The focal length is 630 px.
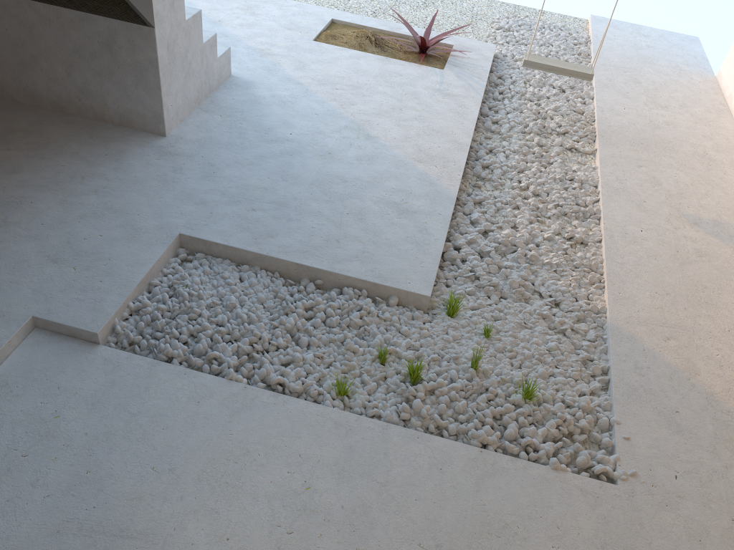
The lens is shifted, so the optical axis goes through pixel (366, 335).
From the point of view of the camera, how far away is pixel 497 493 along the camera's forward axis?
2.21 metres

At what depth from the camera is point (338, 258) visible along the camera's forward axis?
2.94 m

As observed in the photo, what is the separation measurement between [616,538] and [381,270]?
1.47m

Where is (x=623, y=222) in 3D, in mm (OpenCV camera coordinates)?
(1455, -639, 3594)

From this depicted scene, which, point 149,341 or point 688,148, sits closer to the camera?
point 149,341

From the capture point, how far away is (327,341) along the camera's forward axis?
2.65m

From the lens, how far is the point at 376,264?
2.94m

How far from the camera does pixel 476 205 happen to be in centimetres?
363

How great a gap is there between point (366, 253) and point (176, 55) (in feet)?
5.14

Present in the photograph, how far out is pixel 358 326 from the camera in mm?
2750

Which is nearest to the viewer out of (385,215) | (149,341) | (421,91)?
(149,341)

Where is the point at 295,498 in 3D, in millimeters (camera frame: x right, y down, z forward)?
(-236, 541, 2096)

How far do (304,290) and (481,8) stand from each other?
470 centimetres

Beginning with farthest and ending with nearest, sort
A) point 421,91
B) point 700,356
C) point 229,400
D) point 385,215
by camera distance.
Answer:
point 421,91 → point 385,215 → point 700,356 → point 229,400

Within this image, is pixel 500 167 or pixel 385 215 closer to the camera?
pixel 385 215

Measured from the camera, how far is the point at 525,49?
17.8 ft

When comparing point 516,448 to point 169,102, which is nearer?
point 516,448

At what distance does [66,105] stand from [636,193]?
11.0ft

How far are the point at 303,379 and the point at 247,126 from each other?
75.6 inches

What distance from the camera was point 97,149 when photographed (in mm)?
3339

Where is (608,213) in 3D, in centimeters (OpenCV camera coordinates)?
(139, -70, 364)

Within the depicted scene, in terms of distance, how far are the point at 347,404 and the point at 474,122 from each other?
98.2 inches

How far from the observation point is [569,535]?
6.98 ft
